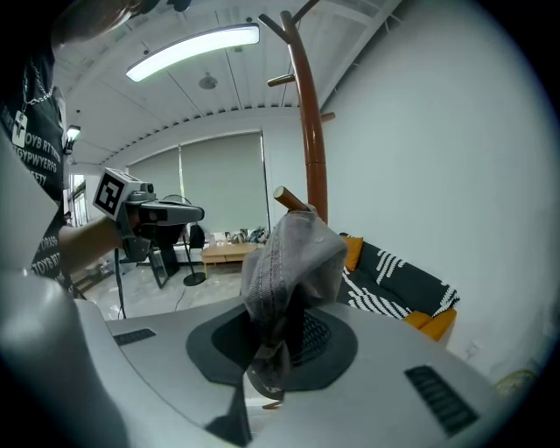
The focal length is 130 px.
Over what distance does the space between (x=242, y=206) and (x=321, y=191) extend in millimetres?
2522

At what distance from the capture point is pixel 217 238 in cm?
260.7

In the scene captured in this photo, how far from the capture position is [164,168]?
2.231m

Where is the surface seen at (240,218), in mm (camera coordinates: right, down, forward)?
(-795, -153, 2605)

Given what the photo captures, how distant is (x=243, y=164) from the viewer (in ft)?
7.886

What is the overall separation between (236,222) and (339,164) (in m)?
2.141

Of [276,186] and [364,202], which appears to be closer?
[364,202]

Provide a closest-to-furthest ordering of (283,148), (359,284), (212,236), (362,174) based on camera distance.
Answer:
(359,284), (362,174), (283,148), (212,236)

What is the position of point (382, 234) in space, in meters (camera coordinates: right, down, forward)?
(1.022, 0.081, 1.115)

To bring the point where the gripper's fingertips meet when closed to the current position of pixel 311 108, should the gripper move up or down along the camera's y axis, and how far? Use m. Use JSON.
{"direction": "up", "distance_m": 0.238}

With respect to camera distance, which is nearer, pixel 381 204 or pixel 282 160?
pixel 381 204

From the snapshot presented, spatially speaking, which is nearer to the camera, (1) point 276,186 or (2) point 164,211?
(2) point 164,211

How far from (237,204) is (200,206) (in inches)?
31.25

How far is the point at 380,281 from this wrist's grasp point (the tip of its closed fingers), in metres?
1.380

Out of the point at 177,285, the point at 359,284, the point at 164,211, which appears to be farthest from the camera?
the point at 177,285

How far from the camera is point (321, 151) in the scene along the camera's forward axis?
0.179m

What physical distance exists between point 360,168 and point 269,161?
5.211 feet

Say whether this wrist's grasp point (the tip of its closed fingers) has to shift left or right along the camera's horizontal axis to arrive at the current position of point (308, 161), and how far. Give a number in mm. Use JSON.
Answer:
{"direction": "right", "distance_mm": 52}

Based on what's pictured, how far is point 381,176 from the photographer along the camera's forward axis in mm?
1063

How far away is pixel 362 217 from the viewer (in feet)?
4.622

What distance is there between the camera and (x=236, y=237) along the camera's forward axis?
2544mm

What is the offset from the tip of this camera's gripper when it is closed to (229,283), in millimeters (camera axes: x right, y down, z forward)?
(-770, 852, 1790)

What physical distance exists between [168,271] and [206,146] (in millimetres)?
2560

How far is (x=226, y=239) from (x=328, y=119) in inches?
107.39

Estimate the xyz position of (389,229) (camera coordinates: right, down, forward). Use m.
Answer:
(1.033, 0.035, 1.030)

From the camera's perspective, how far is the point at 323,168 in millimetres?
185

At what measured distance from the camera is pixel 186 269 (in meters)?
2.302
